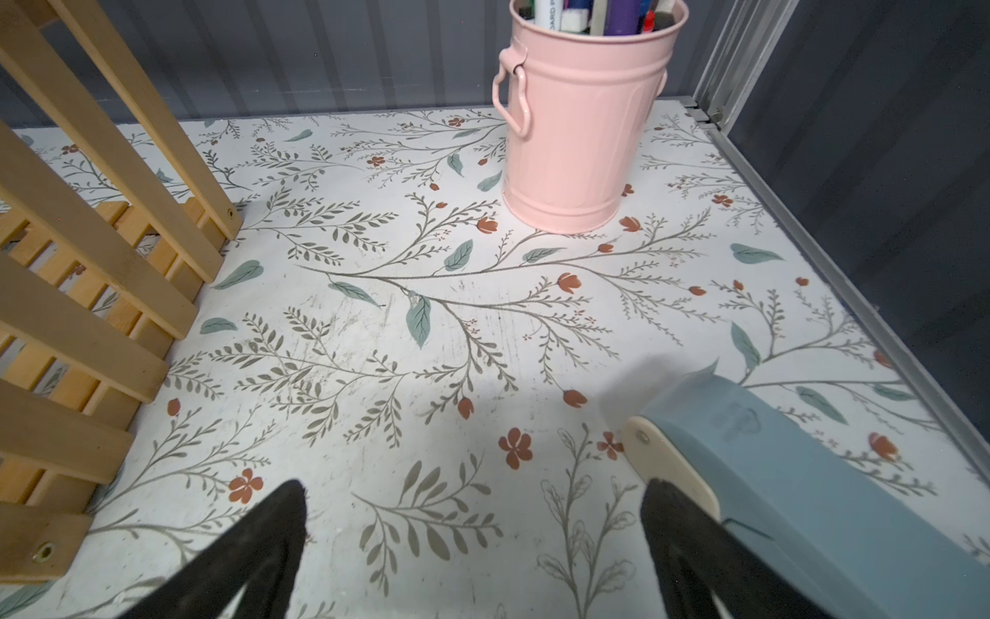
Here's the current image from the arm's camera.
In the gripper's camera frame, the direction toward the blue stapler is down.
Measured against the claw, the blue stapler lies right.
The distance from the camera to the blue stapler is 4 in.
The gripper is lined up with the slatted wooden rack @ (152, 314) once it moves 7 in to the left and 0 in up.
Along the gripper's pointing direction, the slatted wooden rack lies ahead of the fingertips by 4 in.
